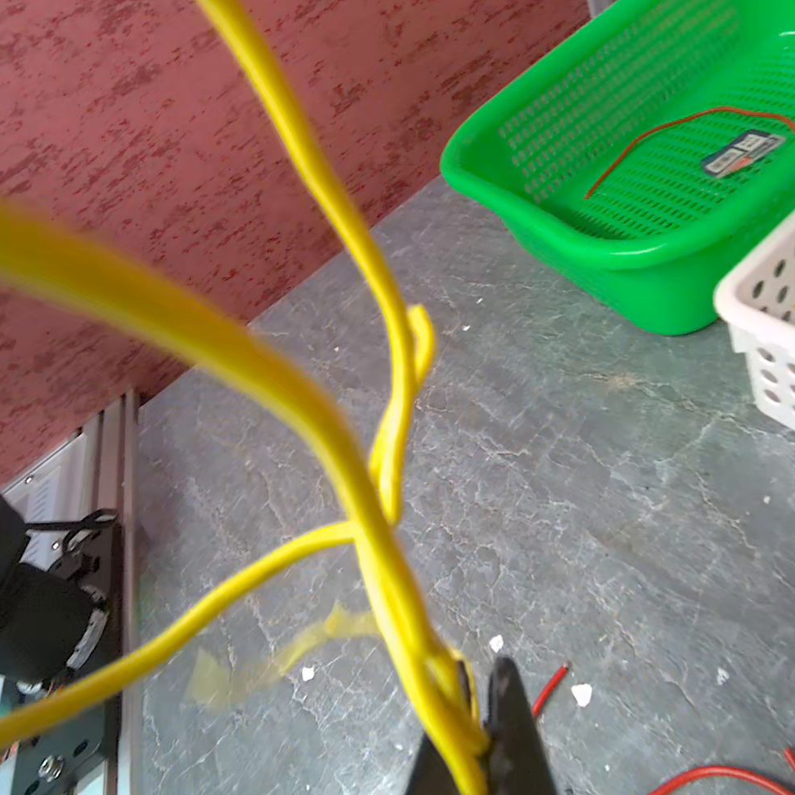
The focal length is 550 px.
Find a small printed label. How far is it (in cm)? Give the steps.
Location: (753, 144)
Endpoints: (709, 174), (771, 133)
Apparent span = √((771 − 709)² + (174 − 133)²) = 74 px
Real span ≈ 5.5 cm
Depth = focal length × real span ÷ apparent span = 550 × 5.5 ÷ 74 = 40.9 cm
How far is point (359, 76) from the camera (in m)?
0.604
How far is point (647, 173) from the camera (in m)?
0.453
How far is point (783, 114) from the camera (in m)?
0.424
